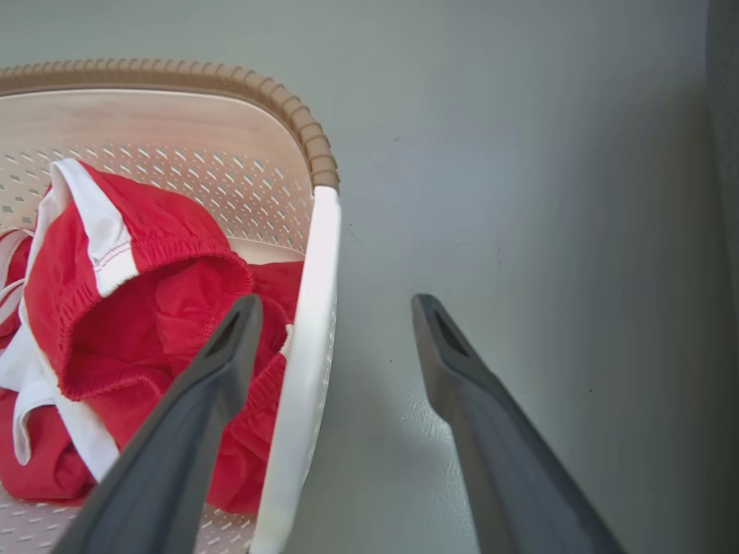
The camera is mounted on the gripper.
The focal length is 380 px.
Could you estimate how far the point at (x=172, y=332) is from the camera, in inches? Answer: ~7.8 in
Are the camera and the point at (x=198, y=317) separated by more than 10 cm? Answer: yes
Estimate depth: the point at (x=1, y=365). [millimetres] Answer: ~218 mm
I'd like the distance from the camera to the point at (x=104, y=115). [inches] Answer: ~6.7 in
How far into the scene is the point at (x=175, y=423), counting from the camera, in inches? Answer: ~2.5 in
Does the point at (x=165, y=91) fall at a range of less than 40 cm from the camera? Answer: yes
